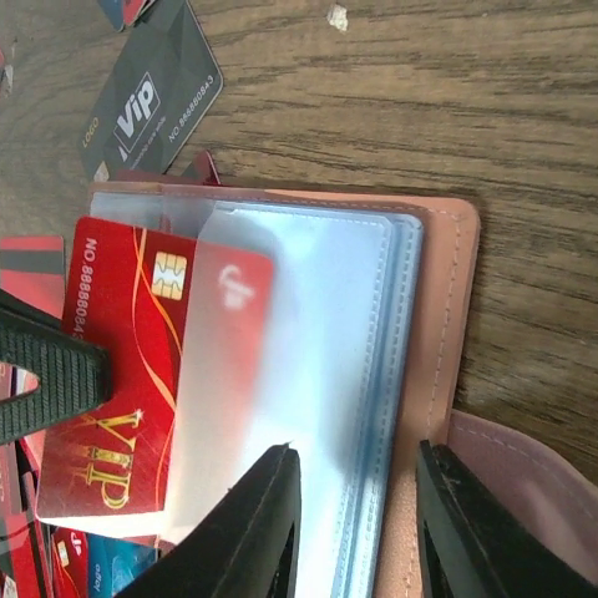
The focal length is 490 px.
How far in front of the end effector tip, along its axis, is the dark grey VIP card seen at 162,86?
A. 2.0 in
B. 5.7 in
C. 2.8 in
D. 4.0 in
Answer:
D. 4.0 in
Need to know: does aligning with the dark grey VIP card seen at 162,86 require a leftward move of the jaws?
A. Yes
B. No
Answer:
A. Yes
